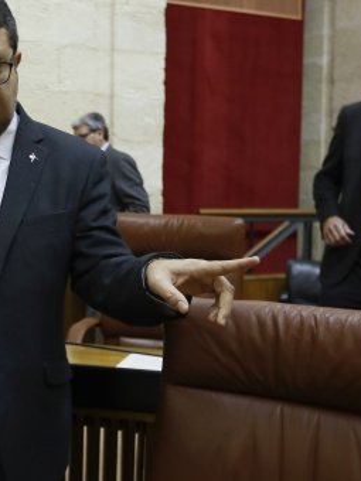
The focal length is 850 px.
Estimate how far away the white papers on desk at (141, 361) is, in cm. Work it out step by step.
Edge pixels: (118, 363), (162, 367)
Actual size ~ 10.6 cm
Size in the image = sqrt((162 - 118)**2 + (367 - 363)**2) = 44 px
Depth = focal length * actual size / size in the image = 850 * 10.6 / 44 = 204.8 cm
